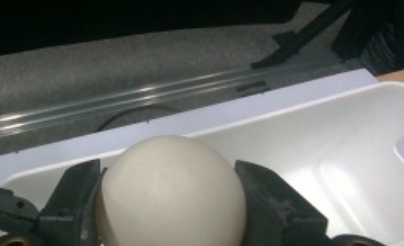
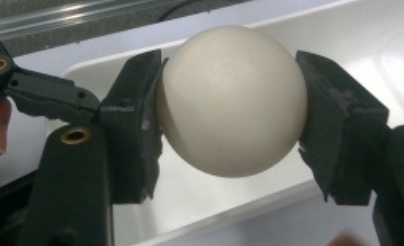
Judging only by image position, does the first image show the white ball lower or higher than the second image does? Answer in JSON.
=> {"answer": "lower"}
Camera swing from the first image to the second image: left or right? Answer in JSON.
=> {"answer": "left"}
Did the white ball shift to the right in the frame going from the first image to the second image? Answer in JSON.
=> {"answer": "yes"}
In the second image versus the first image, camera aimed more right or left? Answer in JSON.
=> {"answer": "left"}
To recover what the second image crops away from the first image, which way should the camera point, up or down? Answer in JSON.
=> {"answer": "up"}
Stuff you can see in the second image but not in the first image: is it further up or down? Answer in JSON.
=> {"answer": "down"}
